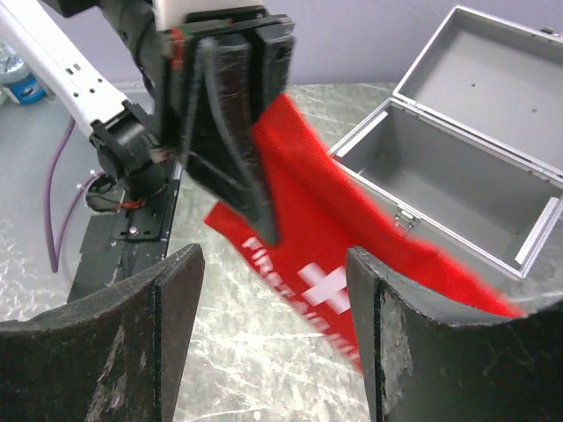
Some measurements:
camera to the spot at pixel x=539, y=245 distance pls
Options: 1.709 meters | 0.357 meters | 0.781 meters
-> 0.357 meters
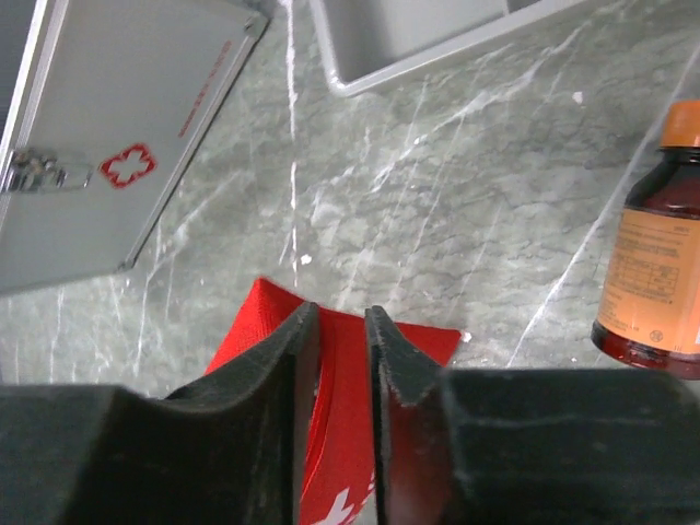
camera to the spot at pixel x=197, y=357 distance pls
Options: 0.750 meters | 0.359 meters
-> 0.359 meters
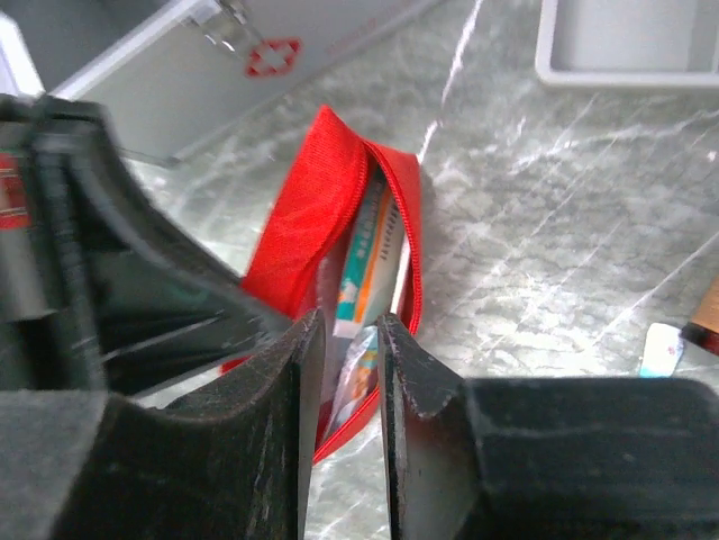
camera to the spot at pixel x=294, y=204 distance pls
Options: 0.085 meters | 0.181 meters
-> 0.181 meters
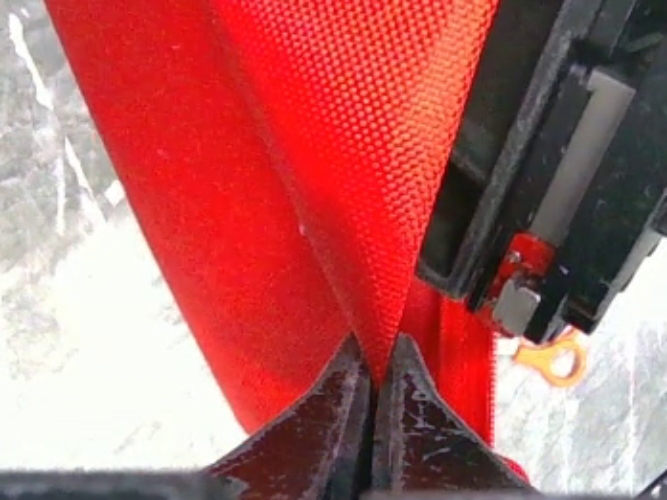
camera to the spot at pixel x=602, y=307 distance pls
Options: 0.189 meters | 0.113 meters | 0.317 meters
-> 0.113 meters
